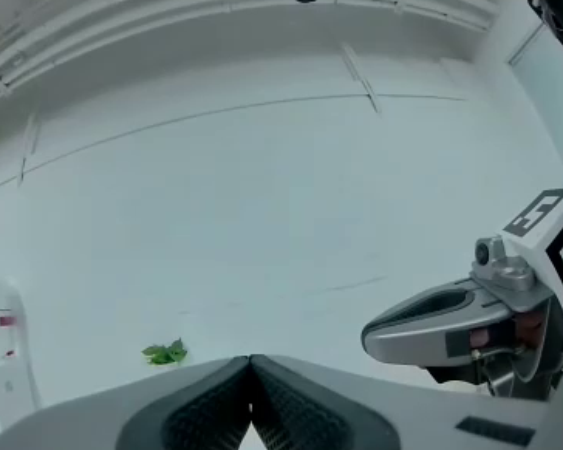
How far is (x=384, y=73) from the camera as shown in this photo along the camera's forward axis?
135.2 centimetres

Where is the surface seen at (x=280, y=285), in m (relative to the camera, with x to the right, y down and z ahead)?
(0.000, 0.265, 1.011)

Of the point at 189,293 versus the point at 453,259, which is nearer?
the point at 189,293

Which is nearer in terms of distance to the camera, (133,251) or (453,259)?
(133,251)

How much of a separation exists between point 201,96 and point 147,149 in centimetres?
43.3

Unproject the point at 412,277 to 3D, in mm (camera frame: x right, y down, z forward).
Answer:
(645, 245, 1083)

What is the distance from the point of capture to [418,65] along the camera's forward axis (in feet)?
4.691

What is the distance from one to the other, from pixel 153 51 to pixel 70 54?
21.92 inches

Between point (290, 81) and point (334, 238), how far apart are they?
3.083ft

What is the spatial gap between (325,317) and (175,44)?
1.927m

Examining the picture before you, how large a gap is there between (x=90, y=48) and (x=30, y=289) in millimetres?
1510

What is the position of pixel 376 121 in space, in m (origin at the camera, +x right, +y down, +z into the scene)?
(0.544, -0.583, 1.264)

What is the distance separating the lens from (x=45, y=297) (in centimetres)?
84.0

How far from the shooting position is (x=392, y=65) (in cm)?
138.9

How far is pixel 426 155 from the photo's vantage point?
1.248m

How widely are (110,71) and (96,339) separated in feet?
5.651

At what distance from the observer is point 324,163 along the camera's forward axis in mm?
1170

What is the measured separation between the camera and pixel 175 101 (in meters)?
1.186

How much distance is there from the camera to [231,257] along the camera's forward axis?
1.016 m

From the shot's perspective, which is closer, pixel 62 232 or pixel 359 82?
pixel 62 232

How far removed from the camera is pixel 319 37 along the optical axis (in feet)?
4.633
